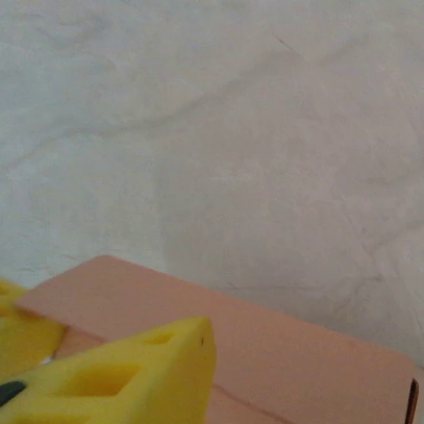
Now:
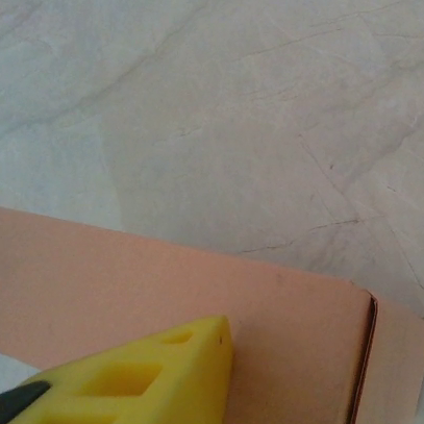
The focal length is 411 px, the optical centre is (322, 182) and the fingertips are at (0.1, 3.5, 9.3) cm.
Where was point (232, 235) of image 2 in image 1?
[271, 272]
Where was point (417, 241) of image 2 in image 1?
out of view
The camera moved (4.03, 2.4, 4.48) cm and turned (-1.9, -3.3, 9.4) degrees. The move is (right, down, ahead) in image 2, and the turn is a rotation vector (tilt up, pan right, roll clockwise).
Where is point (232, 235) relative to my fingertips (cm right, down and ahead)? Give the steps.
Match in image 1: (271, 272)
Lens distortion: small
Without the rotation = (271, 272) rotated by (1.9, 3.3, -9.4) degrees = (309, 263)
Parallax in x = 309 - 232 = 77 px
Pixels from centre = 309 - 322 = -13 px
Depth = (focal length · move right - pixels from centre · move ahead) / parallax = (411 · 4.03 - (-13) · 4.48) / 77 = (1656.33 - (-58.24)) / 77 = 1714.57 / 77 = 22.3 cm
Right of the camera = (x - centre x) · depth / focal length = (232 - 322) · 22.3 / 411 = -4.9 cm
Down from the camera = (y - centre y) · depth / focal length = (235 - 182) · 22.3 / 411 = 2.9 cm
Offset = (right, down, depth) - fingertips = (-4.9, 2.9, 22.3) - (0.1, 3.5, 9.3) = (-5.0, -0.6, 13.0) cm
If I closed now, would that point be between the fingertips? no
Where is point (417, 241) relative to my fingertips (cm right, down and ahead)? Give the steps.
Match in image 1: out of view, so can't triangulate
Depth by eye ≈ 18.9 cm
Right of the camera = (x - centre x) · depth / focal length = (417 - 322) · 18.9 / 411 = 4.4 cm
Down from the camera = (y - centre y) · depth / focal length = (241 - 182) · 18.9 / 411 = 2.7 cm
Offset = (right, down, depth) - fingertips = (4.4, 2.7, 18.9) - (0.1, 3.5, 9.3) = (4.3, -0.8, 9.6) cm
If I closed now, would that point be between the fingertips? no
